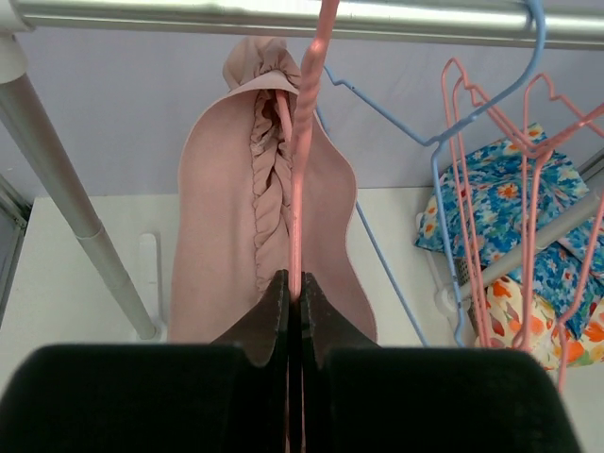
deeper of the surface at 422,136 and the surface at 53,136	surface at 422,136
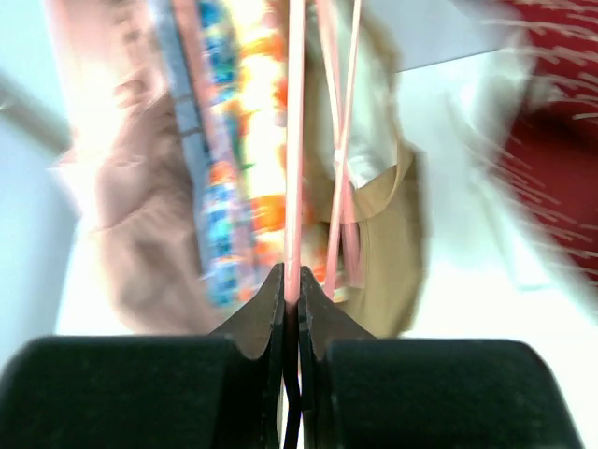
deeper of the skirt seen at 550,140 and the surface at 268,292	skirt seen at 550,140
